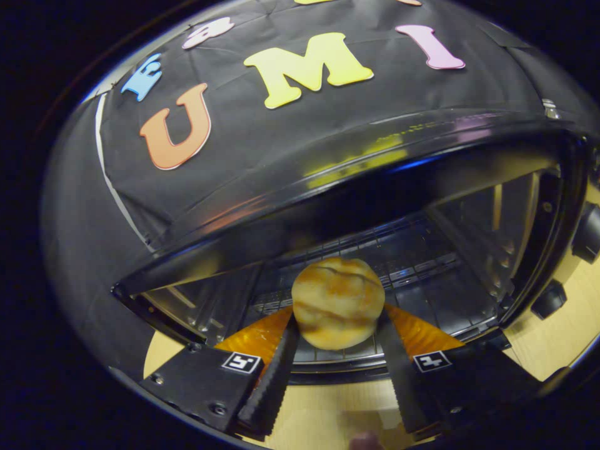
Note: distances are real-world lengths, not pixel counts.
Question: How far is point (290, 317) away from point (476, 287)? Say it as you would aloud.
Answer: seventeen centimetres

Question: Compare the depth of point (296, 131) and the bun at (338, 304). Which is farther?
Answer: point (296, 131)

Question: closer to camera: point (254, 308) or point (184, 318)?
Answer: point (184, 318)

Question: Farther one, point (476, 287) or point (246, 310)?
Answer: point (246, 310)

